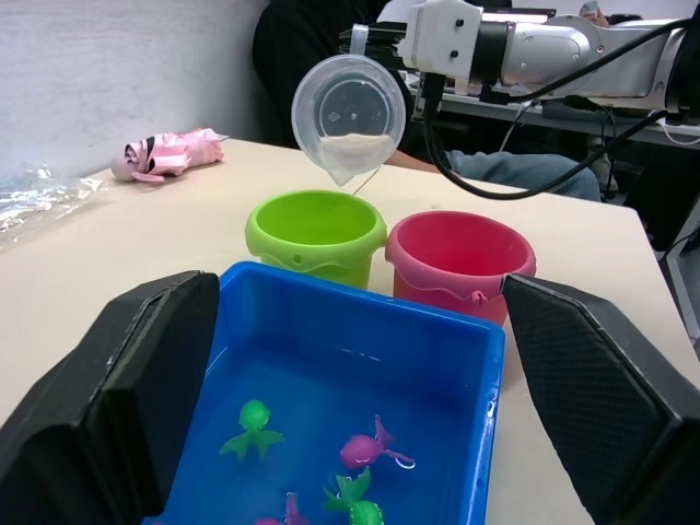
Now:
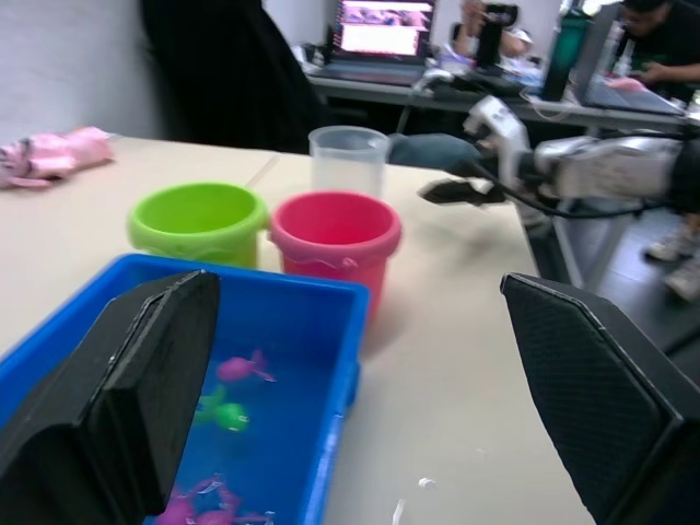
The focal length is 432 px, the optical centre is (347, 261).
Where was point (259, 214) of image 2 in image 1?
[380, 231]
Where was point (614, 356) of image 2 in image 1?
on the gripper
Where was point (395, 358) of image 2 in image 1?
[518, 407]
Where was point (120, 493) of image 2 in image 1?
on the gripper
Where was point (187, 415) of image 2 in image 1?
on the gripper
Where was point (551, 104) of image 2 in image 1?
[686, 127]
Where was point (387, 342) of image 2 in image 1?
[508, 387]
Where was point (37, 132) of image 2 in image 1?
[161, 132]
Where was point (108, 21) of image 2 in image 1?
[231, 29]
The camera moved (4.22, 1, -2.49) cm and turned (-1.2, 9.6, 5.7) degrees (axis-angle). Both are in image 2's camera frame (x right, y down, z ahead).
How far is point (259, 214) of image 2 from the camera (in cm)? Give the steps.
Same point in image 1: (380, 231)
Lens distortion: small
With the camera's turn undone = (380, 231) rotated by (1.2, -9.6, -5.7) degrees = (304, 222)
Parallax in x = 304 - 259 = 45 px
Pixels from centre = 304 - 347 = -43 px
Depth = (focal length × move right - pixels from centre × move ahead) / parallax = (432 × 4.22 - (-43) × (-2.49)) / 45 = (1823.04 - 107.07) / 45 = 1715.97 / 45 = 38.1 cm
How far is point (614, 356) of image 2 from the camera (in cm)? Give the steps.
Same point in image 1: it moves with the camera, so can't triangulate
Estimated depth ≈ 6.4 cm
